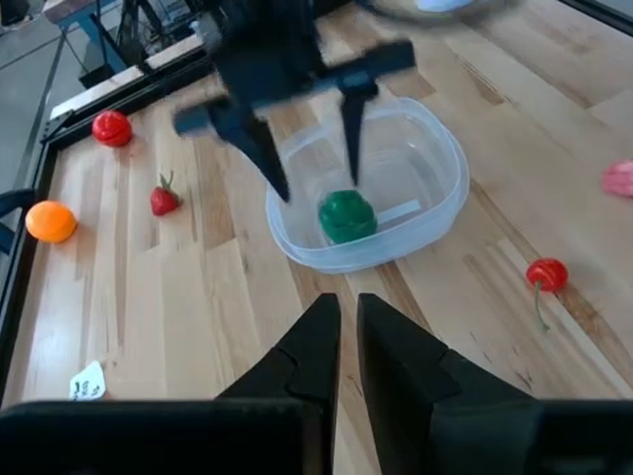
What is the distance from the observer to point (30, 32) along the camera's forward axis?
4.453 metres

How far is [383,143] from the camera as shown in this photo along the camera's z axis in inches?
17.60

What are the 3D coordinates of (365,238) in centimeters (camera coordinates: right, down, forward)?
(3.8, 0.0, 33.4)

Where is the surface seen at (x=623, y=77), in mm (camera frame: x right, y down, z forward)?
(285, -149, 395)

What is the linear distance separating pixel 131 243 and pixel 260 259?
18.0cm

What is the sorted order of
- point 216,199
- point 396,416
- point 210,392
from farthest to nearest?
point 216,199
point 210,392
point 396,416

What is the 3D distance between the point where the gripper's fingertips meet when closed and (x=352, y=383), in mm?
219

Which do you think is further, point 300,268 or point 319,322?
point 300,268

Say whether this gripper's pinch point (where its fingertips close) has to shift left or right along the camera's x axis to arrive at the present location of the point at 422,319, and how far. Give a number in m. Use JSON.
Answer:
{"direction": "right", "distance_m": 0.070}

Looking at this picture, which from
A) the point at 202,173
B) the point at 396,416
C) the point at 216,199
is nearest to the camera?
the point at 396,416

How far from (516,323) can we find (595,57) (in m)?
0.304

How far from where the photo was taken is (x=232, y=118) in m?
0.307

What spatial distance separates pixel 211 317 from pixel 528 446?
0.373 meters

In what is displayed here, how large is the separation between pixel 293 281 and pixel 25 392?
284 millimetres

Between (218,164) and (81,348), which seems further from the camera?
(218,164)

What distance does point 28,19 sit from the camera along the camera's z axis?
4664 millimetres

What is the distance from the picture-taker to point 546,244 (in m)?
0.321

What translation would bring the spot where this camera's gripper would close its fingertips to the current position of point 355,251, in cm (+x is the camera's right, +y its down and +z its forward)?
(2.1, -0.9, 23.0)

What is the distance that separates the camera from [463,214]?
1.191ft

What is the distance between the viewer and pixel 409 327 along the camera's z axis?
0.084 metres

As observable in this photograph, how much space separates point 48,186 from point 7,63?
4.634m

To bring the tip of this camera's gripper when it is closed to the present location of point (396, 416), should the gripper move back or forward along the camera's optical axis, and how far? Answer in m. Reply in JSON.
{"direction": "back", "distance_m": 0.036}

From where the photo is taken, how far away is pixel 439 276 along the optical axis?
33.6 centimetres

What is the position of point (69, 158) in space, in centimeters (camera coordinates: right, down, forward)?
(-39.4, -12.5, 67.5)

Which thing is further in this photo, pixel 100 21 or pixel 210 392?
pixel 100 21

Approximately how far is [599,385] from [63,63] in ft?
14.309

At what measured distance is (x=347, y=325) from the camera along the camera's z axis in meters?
0.339
